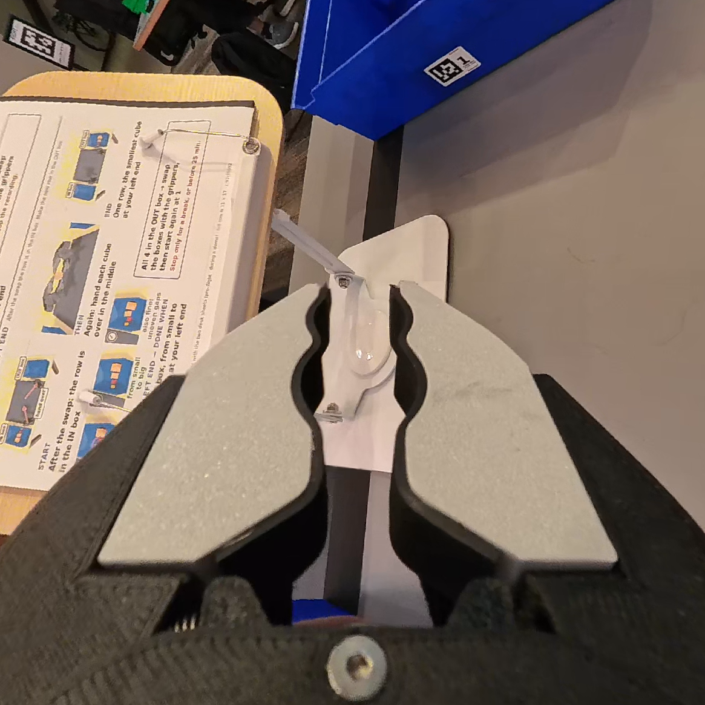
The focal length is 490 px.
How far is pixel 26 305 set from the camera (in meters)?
0.34

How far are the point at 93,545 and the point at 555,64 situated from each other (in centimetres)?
43.1

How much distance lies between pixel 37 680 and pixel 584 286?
0.33 metres

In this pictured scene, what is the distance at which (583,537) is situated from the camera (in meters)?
0.07

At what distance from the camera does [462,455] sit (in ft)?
0.25

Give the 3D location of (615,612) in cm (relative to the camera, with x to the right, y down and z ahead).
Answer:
(3.1, 3.0, 5.8)

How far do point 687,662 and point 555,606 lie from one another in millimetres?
14

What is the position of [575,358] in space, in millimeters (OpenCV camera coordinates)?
(144, 2, 308)

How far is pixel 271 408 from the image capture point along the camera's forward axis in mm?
86

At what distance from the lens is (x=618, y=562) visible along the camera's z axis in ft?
0.21

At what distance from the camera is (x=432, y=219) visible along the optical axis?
42.9 centimetres

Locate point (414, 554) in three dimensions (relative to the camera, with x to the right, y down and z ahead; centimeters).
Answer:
(1.0, 3.0, 7.5)

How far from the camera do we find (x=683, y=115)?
0.925ft

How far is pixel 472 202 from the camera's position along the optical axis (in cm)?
40.1

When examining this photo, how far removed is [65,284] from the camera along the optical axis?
0.34 m
